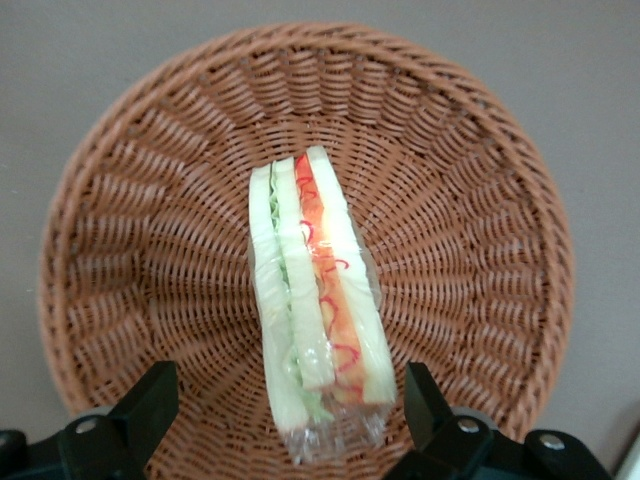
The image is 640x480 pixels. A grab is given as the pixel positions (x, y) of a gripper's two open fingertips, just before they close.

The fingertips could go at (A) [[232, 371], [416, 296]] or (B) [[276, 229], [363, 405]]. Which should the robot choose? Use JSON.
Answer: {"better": "A", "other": "finger_hits_object"}

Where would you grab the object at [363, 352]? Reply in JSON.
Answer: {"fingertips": [[221, 332], [419, 306]]}

